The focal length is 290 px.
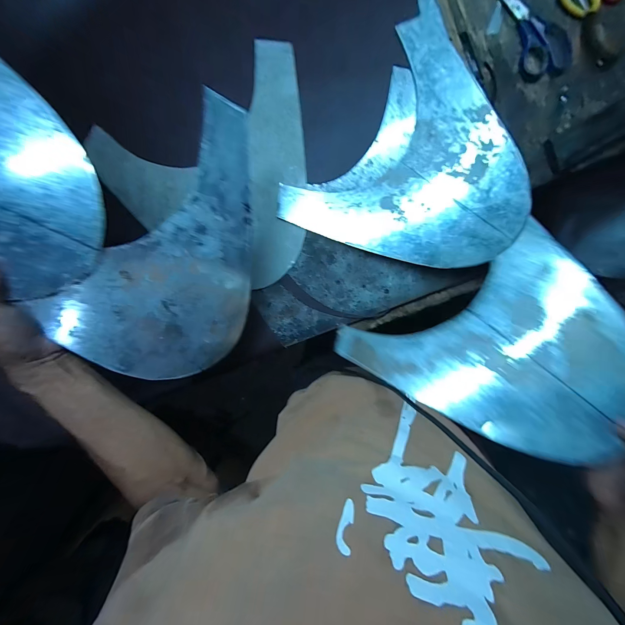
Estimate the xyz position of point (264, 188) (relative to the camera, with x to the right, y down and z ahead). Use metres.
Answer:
(-0.072, -0.189, 0.437)

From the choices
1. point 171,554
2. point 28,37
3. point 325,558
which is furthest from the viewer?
point 28,37

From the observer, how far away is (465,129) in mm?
407

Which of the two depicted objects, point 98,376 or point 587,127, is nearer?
point 98,376

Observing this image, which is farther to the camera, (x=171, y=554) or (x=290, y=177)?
(x=290, y=177)

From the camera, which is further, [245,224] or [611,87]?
[611,87]

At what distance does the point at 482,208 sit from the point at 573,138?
20.4 cm

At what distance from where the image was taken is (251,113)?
424 mm

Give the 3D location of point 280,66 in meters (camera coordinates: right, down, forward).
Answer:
(-0.046, -0.356, 0.415)

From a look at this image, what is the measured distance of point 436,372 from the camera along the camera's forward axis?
372mm

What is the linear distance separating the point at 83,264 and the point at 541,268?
1.743ft

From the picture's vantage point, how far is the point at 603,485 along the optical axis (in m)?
0.300

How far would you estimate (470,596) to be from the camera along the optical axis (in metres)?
0.169

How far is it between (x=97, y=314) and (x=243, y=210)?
0.201 metres

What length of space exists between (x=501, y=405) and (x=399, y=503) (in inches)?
7.58

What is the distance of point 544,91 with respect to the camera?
436 mm

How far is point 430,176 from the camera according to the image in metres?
0.416

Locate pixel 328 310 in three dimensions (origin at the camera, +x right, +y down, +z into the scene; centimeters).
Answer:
(2.6, -0.3, 46.5)

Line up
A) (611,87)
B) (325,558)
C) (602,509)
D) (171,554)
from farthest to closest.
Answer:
(611,87) > (602,509) > (171,554) > (325,558)

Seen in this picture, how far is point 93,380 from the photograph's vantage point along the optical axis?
1.100 feet

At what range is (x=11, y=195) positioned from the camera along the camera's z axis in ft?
0.835

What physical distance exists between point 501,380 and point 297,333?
0.284m

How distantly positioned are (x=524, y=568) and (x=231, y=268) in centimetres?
37.7
